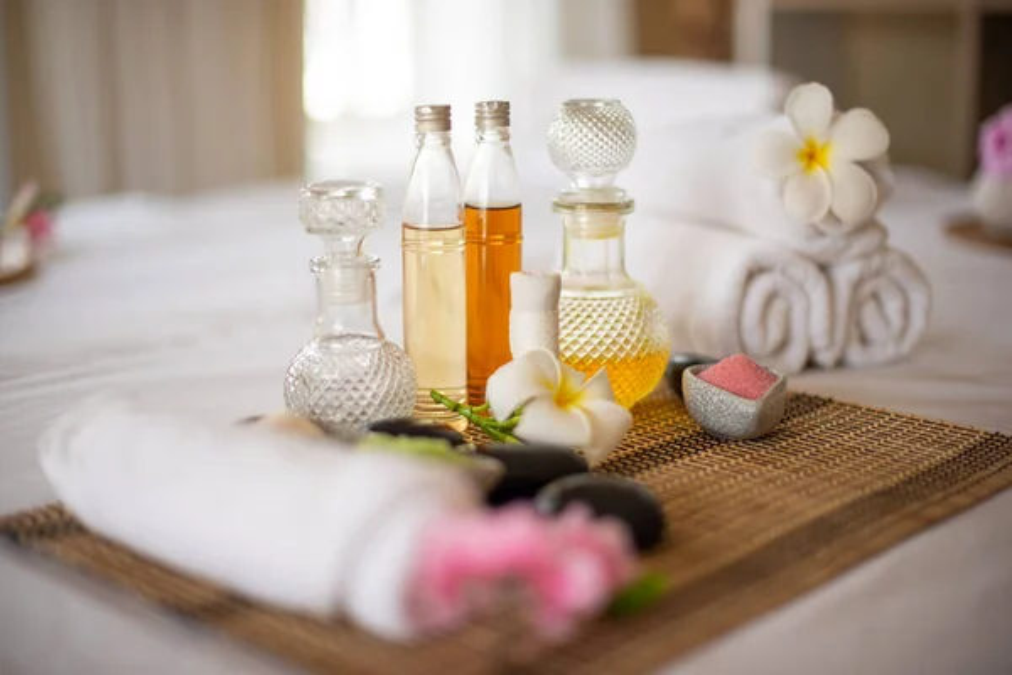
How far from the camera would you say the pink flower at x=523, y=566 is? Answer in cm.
71.3 cm
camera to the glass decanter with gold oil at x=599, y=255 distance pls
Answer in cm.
104.7 cm
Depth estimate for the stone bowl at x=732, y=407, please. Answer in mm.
992 mm
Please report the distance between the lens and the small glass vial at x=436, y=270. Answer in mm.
1003 mm
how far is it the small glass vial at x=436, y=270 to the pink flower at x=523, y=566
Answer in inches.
12.4 in
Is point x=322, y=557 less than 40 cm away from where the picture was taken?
No
